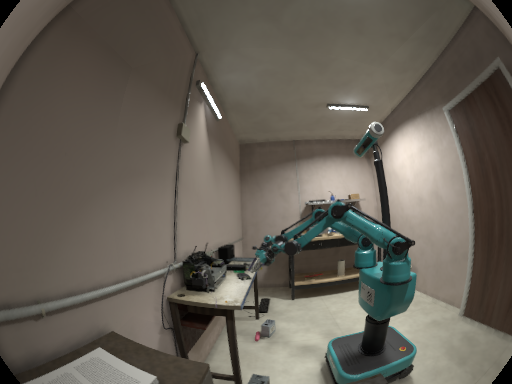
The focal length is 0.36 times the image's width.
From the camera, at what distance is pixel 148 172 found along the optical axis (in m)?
0.775

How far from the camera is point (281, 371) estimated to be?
0.863 metres

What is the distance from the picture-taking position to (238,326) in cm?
159.3

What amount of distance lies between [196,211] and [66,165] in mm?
1027

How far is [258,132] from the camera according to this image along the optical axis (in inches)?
114.47

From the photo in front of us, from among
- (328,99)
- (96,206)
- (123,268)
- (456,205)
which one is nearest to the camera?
(96,206)

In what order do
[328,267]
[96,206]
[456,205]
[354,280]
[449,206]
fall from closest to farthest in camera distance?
[96,206]
[456,205]
[449,206]
[354,280]
[328,267]

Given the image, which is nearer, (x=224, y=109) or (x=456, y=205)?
(x=456, y=205)

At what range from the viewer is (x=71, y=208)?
34.6 centimetres

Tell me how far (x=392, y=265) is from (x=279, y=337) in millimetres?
1346

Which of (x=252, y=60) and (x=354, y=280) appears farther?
(x=354, y=280)

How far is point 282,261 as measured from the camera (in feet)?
9.525

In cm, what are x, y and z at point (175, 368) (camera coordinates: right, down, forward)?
(-20.6, 45.1, 27.8)

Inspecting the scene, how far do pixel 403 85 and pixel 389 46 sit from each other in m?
0.731

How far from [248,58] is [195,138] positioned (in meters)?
0.911

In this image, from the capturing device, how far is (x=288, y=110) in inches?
90.11

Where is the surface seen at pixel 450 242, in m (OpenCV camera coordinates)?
(2.071, 0.538, 1.096)

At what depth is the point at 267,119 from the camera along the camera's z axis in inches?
99.04

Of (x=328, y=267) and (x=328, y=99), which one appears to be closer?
(x=328, y=99)

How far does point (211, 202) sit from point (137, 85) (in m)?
1.213

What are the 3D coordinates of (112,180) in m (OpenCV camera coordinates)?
(-0.538, -0.043, 0.539)

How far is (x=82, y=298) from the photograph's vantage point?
29.8 centimetres

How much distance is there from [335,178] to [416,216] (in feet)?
5.157
